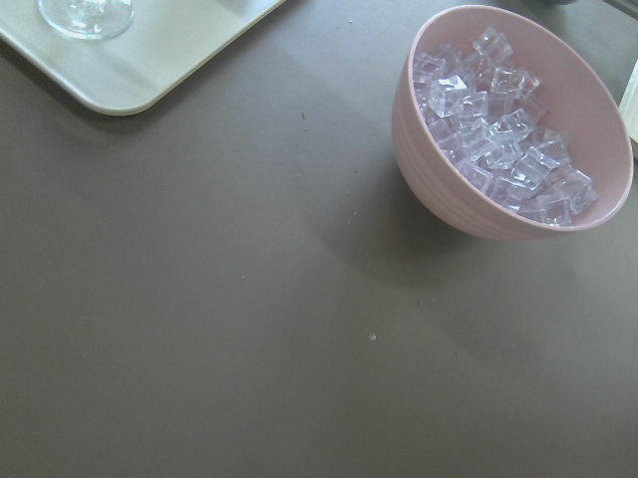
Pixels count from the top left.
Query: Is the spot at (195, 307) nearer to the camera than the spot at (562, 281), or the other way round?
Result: The spot at (195, 307).
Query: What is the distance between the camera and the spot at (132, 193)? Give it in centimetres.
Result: Around 32.5 cm.
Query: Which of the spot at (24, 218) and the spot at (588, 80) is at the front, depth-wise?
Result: The spot at (24, 218).
